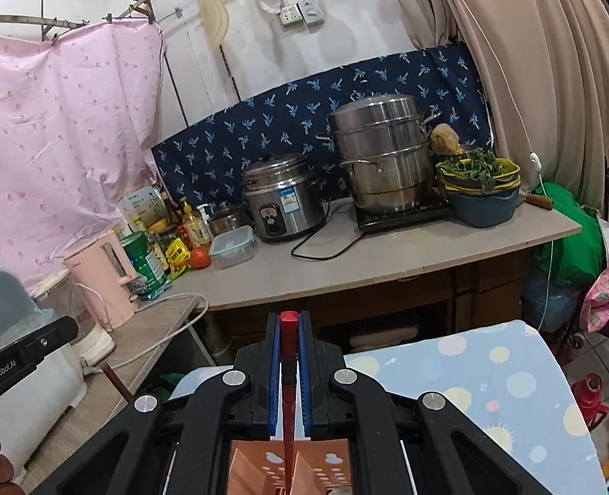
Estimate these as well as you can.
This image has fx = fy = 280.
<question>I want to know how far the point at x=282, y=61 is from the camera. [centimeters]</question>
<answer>It's 103.2cm away.</answer>
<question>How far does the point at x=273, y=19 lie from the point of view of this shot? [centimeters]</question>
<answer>Maybe 94.6cm.</answer>
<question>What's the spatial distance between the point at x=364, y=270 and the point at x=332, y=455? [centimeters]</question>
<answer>Estimated: 47.7cm.</answer>
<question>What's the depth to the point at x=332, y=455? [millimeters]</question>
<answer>Somewhere near 202mm.</answer>
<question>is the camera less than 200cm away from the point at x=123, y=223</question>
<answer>Yes.</answer>
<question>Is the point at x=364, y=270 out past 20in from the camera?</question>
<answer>Yes.</answer>
